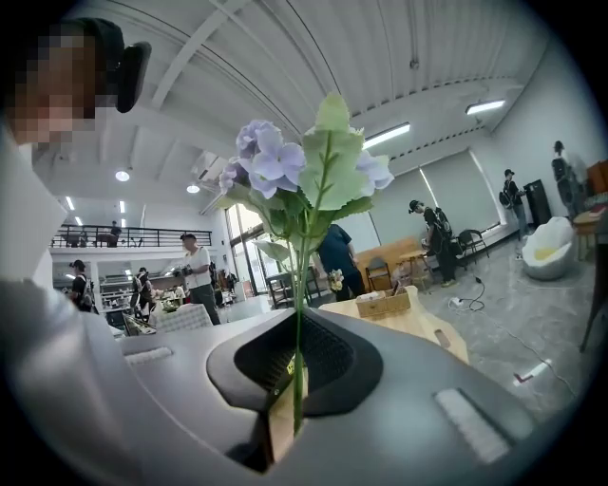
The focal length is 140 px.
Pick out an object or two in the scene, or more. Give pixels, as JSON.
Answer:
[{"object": "blooms", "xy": [285, 166]}, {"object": "stem", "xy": [299, 370]}]

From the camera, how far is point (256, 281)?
5.859 meters

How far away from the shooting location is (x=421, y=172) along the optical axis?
112.61 inches

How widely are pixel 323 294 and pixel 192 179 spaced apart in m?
7.253

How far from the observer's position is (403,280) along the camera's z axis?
8.862 ft

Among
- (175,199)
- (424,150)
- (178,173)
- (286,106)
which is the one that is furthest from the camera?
(175,199)

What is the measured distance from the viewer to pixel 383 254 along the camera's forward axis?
10.234ft

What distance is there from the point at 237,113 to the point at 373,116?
1816 mm

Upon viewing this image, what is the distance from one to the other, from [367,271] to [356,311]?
2619 mm

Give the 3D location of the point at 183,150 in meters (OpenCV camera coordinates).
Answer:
(-4.259, -3.209, 3.846)

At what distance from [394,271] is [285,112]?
3558mm

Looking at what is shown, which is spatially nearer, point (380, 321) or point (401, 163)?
point (380, 321)

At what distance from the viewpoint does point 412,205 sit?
232.9cm

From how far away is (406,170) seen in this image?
2.954m

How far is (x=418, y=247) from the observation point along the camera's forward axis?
2.746 metres

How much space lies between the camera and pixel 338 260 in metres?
1.775

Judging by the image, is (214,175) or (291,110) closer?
(291,110)

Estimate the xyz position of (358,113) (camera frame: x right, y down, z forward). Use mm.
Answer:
(828, -1821, 1611)
